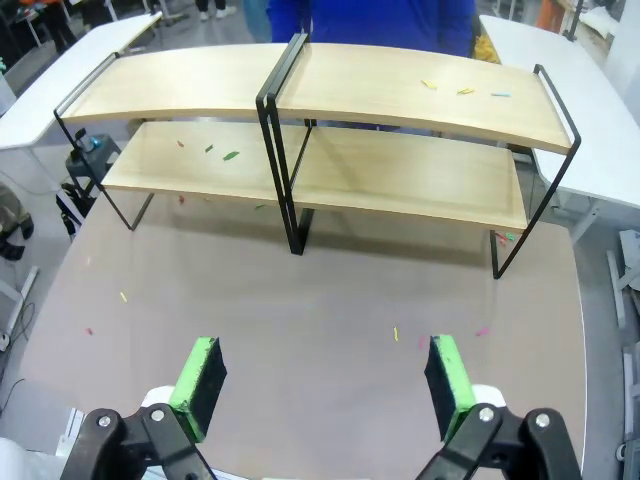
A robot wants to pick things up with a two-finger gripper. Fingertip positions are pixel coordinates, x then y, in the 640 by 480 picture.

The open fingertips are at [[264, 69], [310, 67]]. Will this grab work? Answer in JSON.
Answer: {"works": true}

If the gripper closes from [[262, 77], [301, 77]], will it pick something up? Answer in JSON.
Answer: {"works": true}

